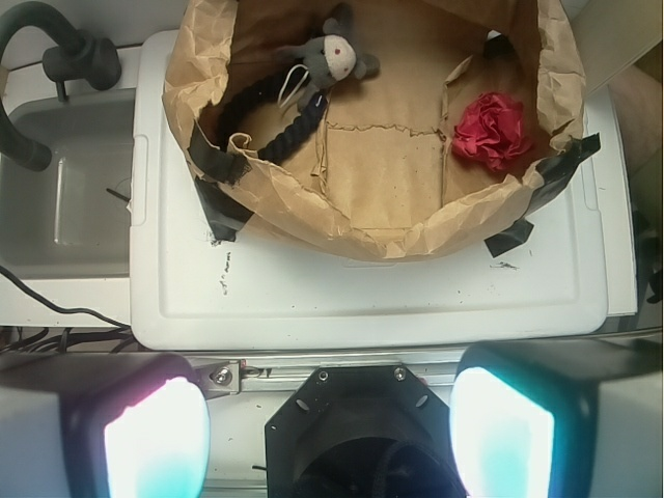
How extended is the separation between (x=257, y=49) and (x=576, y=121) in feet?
0.839

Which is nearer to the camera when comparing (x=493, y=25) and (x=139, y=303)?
(x=493, y=25)

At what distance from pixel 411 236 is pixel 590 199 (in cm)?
24.0

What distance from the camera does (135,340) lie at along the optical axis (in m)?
0.309

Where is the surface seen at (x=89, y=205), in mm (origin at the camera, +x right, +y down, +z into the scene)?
(-261, -56, 383)

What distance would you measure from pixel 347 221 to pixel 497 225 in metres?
0.086

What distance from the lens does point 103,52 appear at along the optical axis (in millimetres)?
304

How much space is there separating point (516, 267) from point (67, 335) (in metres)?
0.422

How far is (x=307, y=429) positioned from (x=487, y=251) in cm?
20.6

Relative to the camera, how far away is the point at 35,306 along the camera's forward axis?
1.049ft

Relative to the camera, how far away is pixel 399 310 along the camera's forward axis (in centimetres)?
28.5

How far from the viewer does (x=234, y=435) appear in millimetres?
290

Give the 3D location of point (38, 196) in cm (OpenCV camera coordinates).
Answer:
(-32.0, -6.7, 37.3)

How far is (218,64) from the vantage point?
0.196m

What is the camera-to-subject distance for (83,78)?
311mm

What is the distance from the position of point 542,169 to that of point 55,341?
0.425m

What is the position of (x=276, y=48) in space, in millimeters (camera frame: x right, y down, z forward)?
(-35, -186, 301)

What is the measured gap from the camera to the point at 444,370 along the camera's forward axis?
277mm

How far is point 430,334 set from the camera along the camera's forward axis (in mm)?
281
